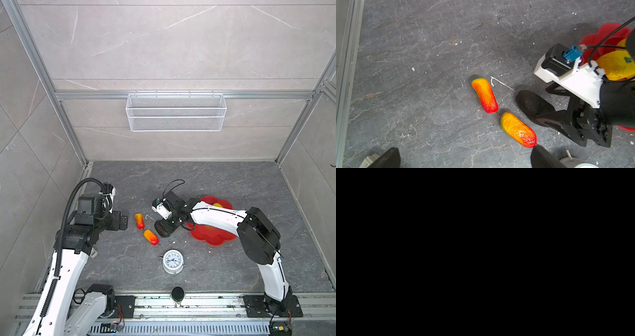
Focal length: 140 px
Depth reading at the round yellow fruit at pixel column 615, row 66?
The round yellow fruit at pixel column 615, row 66 sits about 306 millimeters away.
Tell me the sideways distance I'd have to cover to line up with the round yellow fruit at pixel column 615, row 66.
Roughly 338 millimeters to the right.
